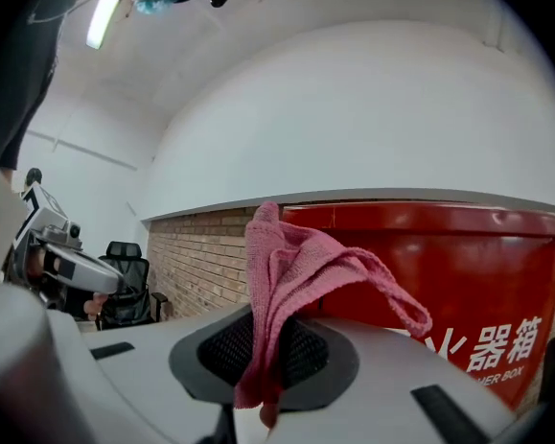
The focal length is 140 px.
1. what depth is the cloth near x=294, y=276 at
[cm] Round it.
Roughly 9cm from the viewpoint.
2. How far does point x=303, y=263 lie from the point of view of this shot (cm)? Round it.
Close to 9cm.
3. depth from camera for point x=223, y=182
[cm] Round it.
68cm, roughly.
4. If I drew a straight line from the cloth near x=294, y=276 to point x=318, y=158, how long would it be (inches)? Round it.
Roughly 19in in a straight line.
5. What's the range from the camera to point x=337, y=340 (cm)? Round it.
About 5cm from the camera.
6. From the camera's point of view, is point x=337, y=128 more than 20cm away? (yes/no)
yes
